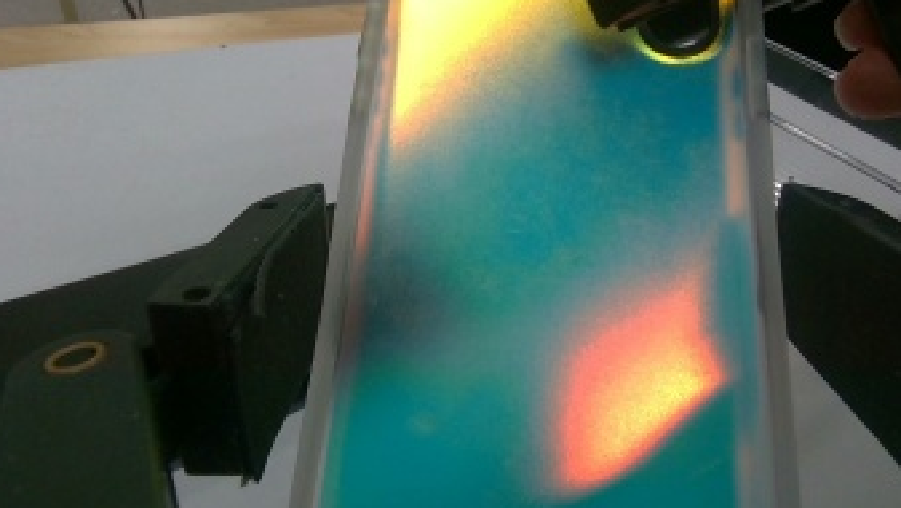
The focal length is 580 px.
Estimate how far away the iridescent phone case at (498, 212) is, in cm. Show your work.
True size ≈ 6.5 cm
Endpoints: (338, 212), (771, 212)
Size in pixels = 771 - 338 = 433 px
Depth = focal length · true size / size in pixels = 580 · 6.5 / 433 = 8.7 cm
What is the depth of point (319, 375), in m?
0.081
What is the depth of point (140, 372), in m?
0.062
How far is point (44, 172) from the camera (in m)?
0.251
